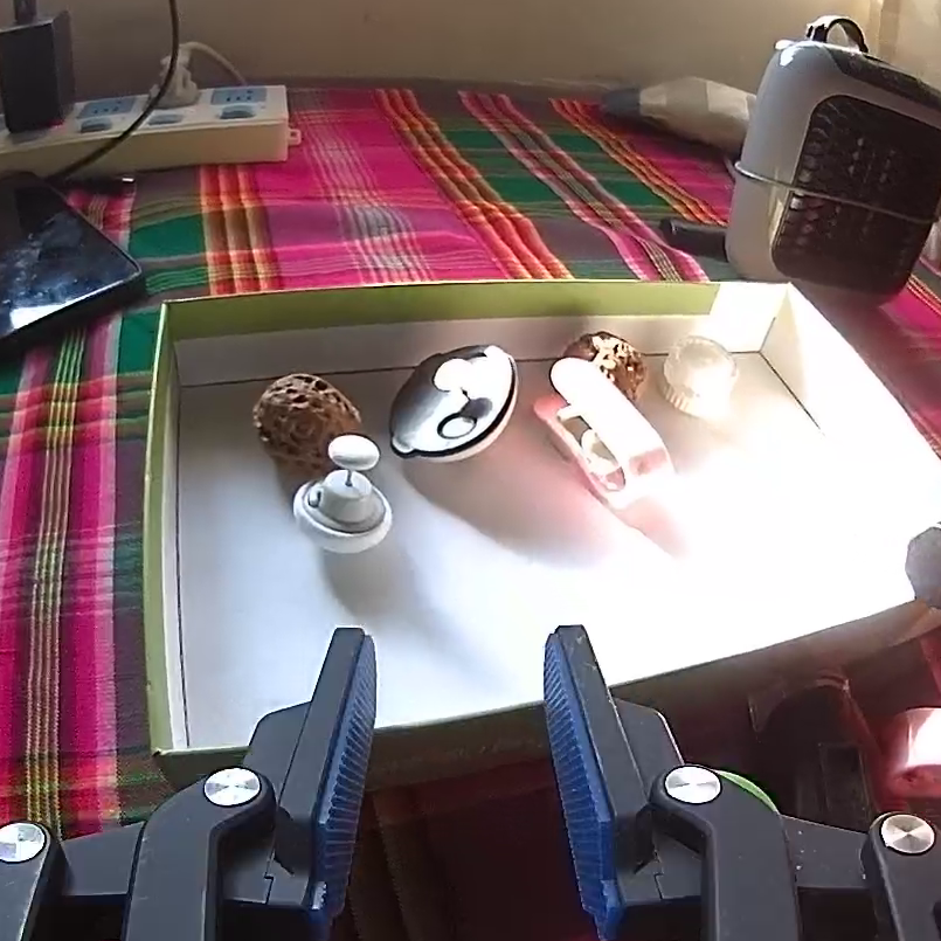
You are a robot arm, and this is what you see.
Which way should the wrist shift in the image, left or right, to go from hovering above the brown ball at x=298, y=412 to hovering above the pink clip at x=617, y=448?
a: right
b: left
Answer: a
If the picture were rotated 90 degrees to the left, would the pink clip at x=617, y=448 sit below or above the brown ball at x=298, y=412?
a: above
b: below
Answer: a
